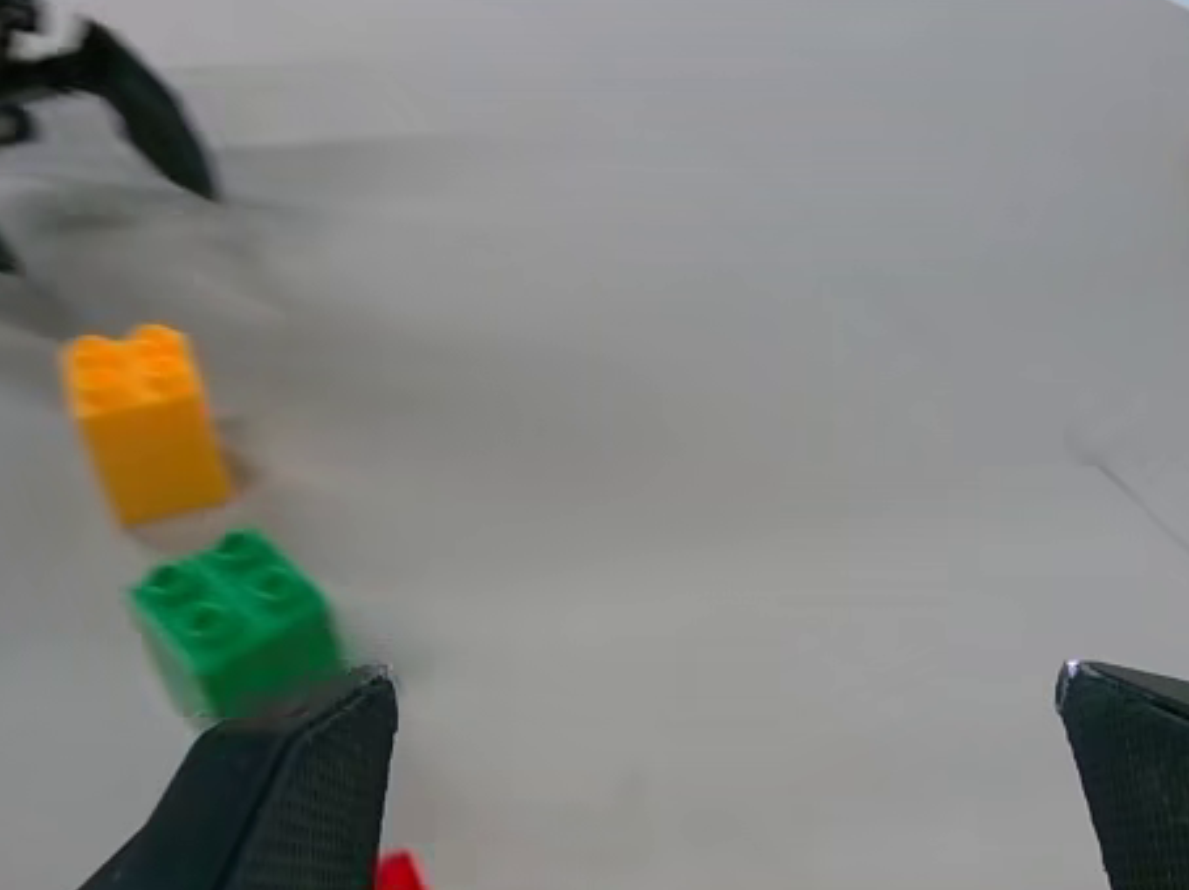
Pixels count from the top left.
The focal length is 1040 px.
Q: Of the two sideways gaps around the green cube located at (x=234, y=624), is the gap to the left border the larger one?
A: No
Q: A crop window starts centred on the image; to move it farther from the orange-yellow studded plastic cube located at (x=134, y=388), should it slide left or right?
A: Right
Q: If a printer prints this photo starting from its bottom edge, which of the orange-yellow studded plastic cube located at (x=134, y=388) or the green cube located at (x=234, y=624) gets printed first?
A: The green cube
